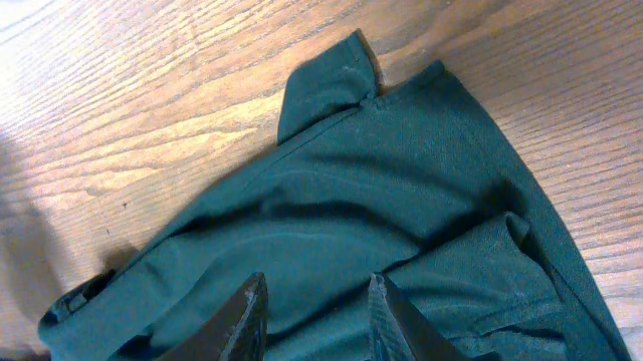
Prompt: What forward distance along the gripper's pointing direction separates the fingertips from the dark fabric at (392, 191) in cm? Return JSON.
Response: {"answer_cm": 12.0}

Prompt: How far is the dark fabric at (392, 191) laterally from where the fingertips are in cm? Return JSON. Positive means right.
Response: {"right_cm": 4.8}

